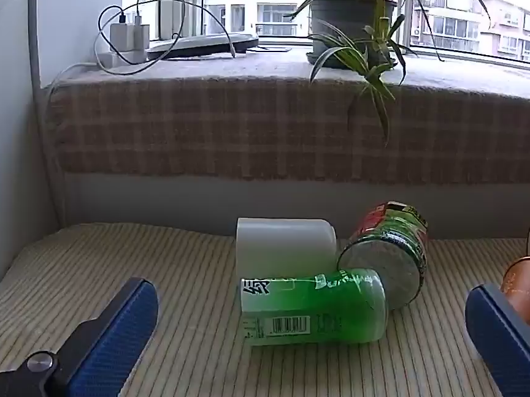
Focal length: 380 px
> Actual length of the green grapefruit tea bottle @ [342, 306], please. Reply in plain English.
About 11 centimeters.
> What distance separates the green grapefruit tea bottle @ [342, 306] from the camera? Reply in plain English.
Estimated at 28 centimeters.
